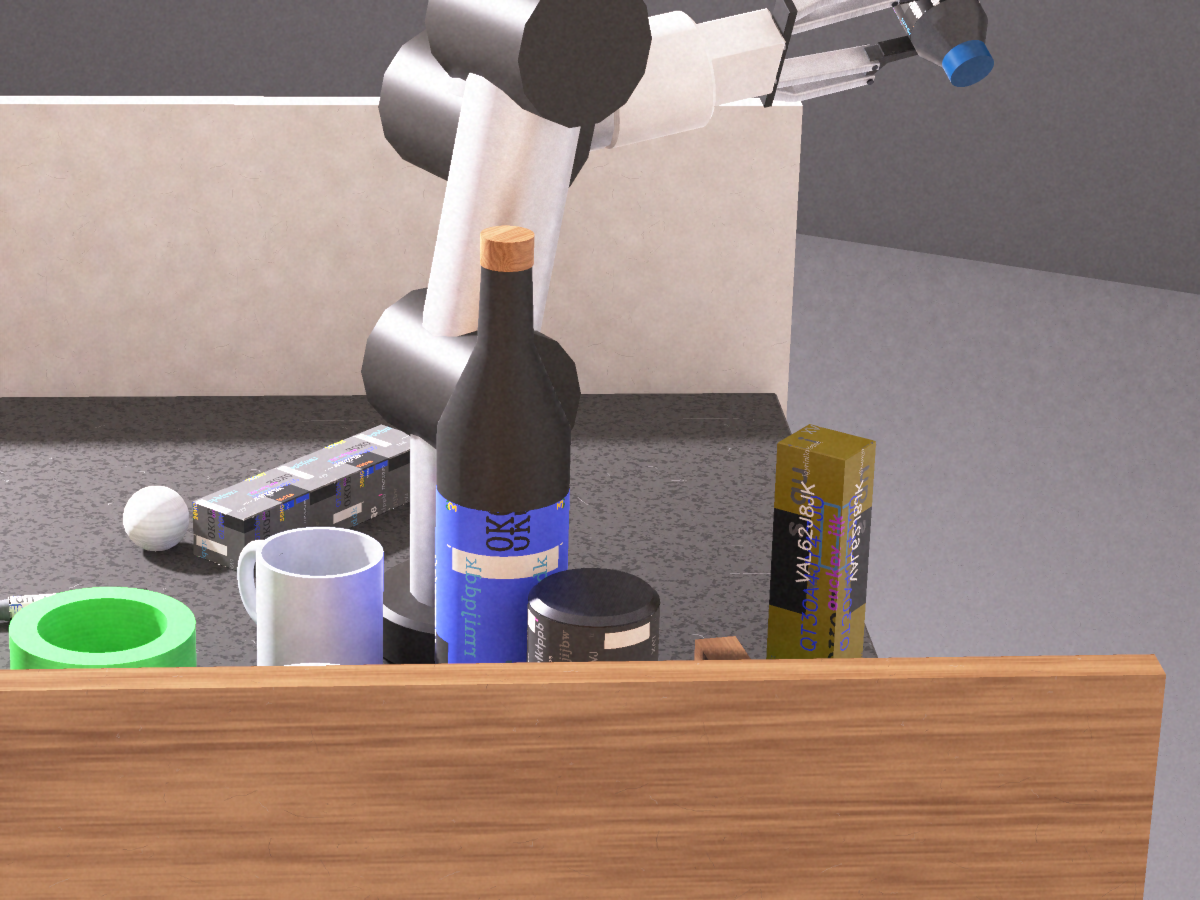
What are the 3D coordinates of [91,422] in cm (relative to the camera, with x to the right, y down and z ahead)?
(-36.6, -2.0, 230.7)

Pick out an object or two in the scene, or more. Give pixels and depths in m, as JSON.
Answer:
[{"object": "box", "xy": [306, 494], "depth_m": 2.096}]

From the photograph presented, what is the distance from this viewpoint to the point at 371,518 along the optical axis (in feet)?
7.079

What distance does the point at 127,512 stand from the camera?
2082 mm

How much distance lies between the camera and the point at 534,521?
1.798 metres

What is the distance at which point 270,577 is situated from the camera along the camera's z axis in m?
1.875

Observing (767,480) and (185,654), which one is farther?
(767,480)

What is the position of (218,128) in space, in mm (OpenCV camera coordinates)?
(-274, -231, 2300)

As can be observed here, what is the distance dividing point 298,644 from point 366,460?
29.2cm

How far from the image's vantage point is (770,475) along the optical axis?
2249 millimetres

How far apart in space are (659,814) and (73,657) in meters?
0.581

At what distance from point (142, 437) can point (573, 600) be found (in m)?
0.599

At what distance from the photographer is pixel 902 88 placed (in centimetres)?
481.8

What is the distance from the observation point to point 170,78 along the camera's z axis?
5.312 m

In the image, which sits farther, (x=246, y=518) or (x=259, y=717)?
(x=246, y=518)

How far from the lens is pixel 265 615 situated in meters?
1.888

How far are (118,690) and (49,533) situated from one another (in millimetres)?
824

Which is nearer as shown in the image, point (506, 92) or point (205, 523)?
point (506, 92)
